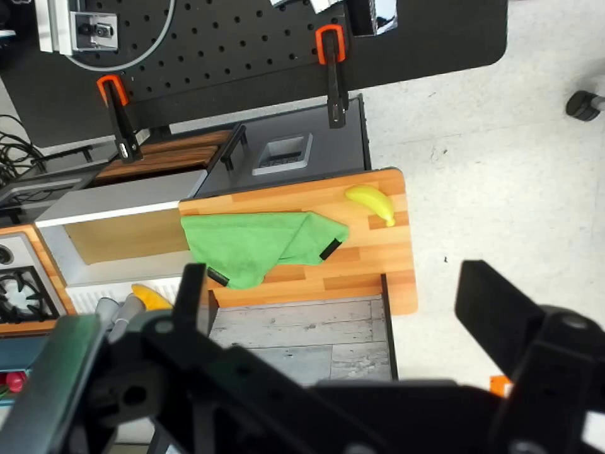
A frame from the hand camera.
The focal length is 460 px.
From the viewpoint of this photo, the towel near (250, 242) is 82.2 centimeters away.
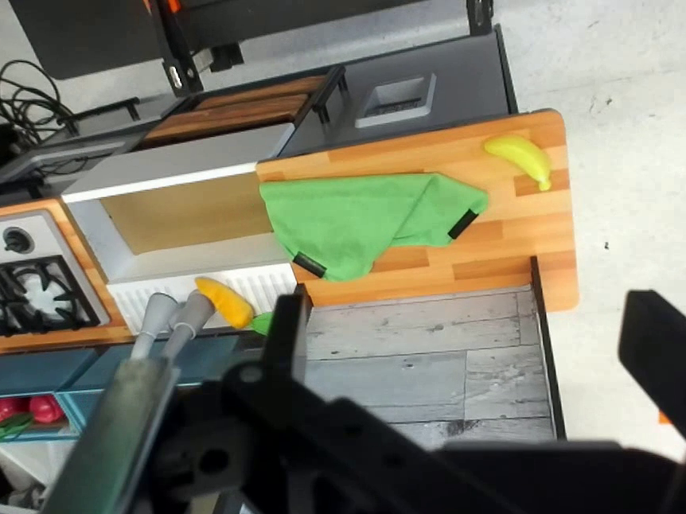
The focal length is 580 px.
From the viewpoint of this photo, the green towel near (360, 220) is 76.4 centimeters away.
